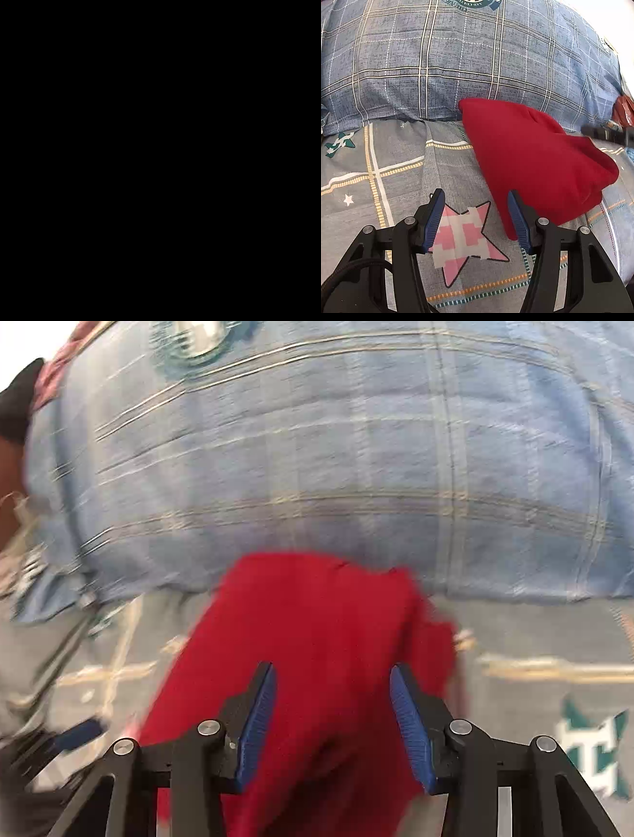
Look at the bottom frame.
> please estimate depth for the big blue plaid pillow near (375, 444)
Looking through the camera, the big blue plaid pillow near (375, 444) is about 23.3 centimetres away.
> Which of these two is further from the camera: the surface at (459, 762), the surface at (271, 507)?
Of the pair the surface at (459, 762) and the surface at (271, 507), the one farther out is the surface at (271, 507).
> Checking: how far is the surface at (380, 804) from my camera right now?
Judging by eye, the surface at (380, 804) is 13.4 centimetres from the camera.
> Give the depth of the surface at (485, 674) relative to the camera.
From the viewpoint of this photo, the surface at (485, 674) is 19.1 centimetres away.
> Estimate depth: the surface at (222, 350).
The camera is separated from the surface at (222, 350) by 22.8 centimetres.
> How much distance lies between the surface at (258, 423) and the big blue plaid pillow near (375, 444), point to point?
Going straight from the surface at (258, 423) to the big blue plaid pillow near (375, 444) covers 11.4 centimetres.
